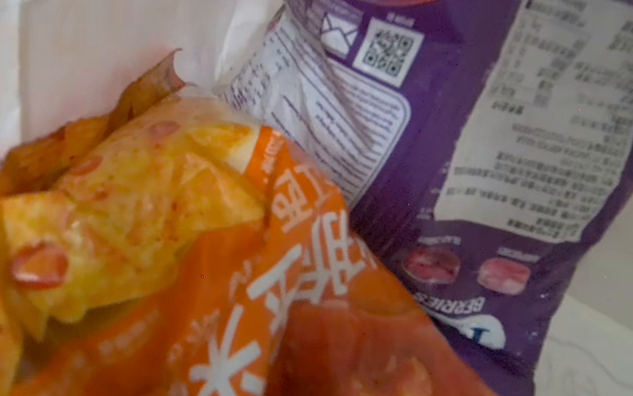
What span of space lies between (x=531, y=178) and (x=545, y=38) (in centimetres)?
3.6

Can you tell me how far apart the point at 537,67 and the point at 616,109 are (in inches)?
0.82

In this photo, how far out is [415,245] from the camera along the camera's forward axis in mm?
152

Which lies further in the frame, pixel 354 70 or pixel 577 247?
pixel 577 247

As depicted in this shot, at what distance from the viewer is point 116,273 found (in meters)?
0.09

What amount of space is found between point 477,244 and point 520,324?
0.03 m

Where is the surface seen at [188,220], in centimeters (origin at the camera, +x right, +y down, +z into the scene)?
(-2.7, 0.4, 9.4)

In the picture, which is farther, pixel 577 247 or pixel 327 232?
pixel 577 247

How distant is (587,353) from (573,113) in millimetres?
115

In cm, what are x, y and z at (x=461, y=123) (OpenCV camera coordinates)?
(3.5, -1.8, 13.1)

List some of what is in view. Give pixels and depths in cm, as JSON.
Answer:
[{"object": "purple packet", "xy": [521, 82], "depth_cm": 12.2}, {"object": "orange snack packet", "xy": [121, 309], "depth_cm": 8.6}]

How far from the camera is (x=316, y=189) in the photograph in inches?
4.16

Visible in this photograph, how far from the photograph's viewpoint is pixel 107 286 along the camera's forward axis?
0.09 metres

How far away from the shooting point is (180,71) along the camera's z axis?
159 millimetres

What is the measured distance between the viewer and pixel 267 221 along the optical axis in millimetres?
98

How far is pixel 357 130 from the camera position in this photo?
144 mm

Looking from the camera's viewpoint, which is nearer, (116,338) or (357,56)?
(116,338)

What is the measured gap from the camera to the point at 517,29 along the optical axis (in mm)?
115
